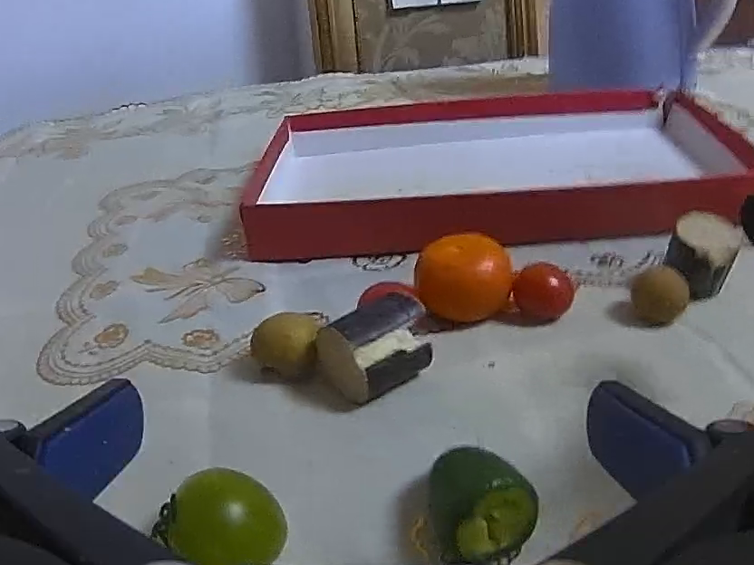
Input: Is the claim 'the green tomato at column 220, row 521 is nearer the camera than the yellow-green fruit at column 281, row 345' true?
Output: Yes.
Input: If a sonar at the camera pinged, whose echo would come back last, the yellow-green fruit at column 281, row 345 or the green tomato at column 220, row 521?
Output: The yellow-green fruit.
